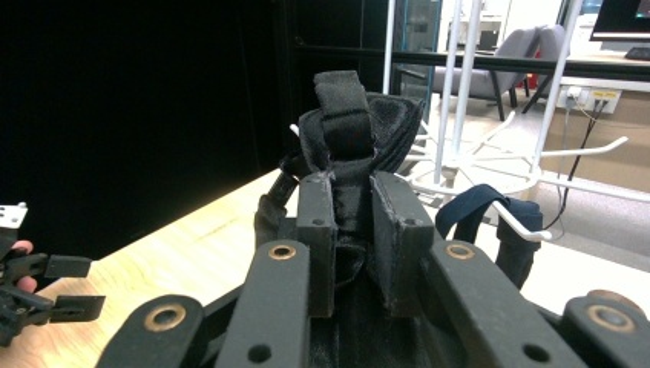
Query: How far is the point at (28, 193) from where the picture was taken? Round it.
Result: 0.87 m
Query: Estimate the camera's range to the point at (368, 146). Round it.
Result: 0.11 m
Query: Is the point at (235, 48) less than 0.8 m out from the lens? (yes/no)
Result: No
